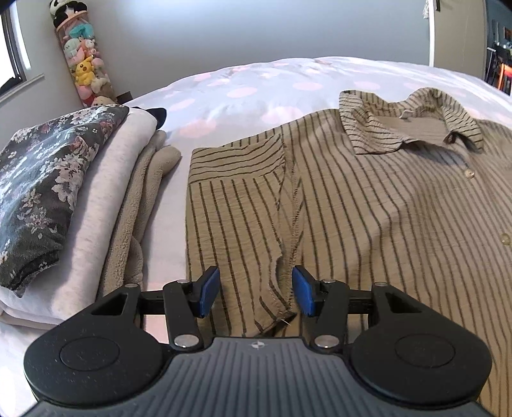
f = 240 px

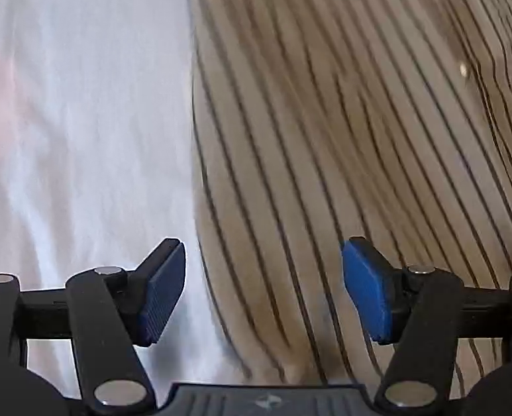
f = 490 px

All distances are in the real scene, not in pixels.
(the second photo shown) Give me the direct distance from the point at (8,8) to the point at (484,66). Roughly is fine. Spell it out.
Twenty-five centimetres.
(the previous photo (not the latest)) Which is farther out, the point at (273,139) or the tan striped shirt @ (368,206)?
The point at (273,139).
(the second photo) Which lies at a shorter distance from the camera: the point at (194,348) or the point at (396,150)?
The point at (194,348).
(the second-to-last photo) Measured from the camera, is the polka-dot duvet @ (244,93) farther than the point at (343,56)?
Nope.
